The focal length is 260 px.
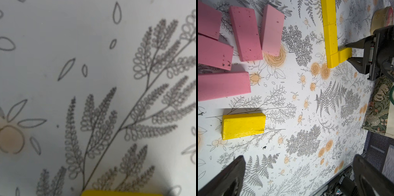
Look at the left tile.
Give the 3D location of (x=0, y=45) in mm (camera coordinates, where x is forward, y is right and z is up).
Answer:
(89, -32, 17)

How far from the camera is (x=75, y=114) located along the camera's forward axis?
0.308ft

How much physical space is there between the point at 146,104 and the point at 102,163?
0.027 m

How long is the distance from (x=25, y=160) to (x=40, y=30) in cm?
4.6

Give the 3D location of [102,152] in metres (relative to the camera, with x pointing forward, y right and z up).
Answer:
(0.097, 0.002, -0.018)

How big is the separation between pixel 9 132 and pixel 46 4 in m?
0.046

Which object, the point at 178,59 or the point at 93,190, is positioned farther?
the point at 93,190

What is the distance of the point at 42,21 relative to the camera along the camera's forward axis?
0.276 feet

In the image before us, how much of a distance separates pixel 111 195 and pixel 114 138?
0.064 ft

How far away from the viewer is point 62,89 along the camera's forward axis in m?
0.091

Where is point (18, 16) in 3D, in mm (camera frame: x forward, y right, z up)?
(85, -26, 25)

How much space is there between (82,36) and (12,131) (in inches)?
1.67

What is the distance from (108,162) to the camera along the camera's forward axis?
0.098 meters

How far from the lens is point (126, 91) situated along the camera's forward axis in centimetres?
8.8

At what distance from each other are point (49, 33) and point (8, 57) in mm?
17

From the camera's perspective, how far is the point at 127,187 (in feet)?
0.331

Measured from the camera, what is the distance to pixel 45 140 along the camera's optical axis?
9.9 cm

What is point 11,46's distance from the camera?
89 millimetres

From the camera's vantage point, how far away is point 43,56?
88 millimetres
